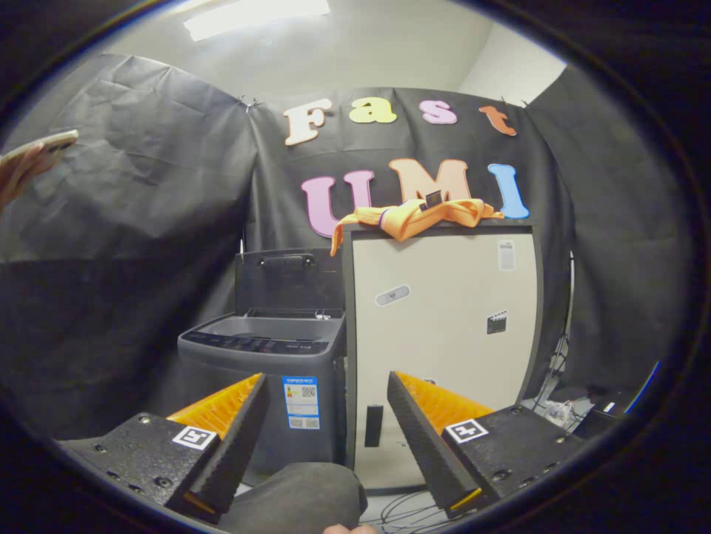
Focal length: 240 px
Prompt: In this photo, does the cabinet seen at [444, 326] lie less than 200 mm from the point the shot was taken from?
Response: No.

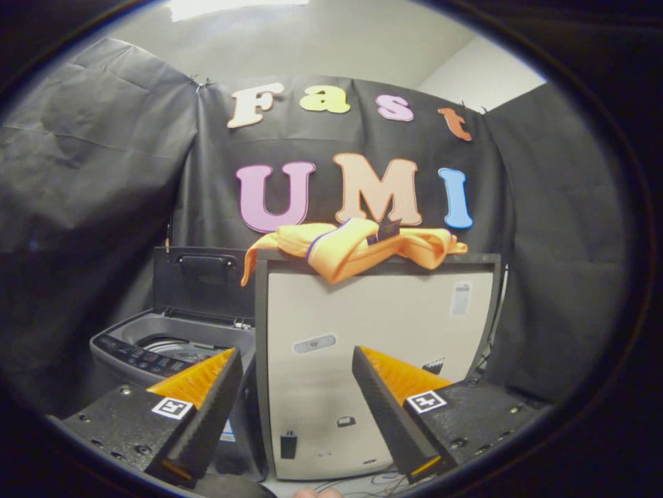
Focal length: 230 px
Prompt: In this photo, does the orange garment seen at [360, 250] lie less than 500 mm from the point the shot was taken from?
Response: Yes.

